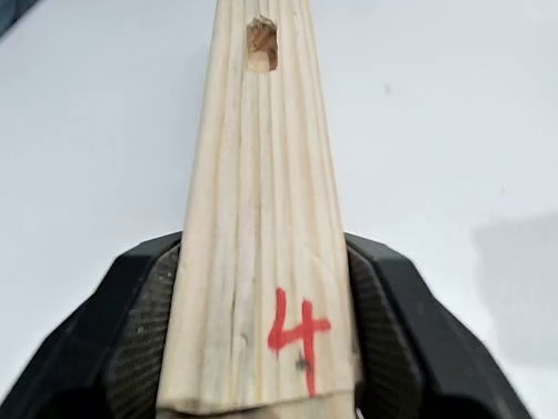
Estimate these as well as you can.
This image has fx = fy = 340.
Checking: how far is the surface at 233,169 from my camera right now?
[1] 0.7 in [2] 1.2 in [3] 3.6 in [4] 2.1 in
3

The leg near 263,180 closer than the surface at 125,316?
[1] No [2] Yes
1

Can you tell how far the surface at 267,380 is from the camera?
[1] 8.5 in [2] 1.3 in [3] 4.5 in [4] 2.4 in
4

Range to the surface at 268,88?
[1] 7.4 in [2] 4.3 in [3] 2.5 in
2

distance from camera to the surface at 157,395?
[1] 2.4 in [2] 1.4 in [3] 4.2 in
1

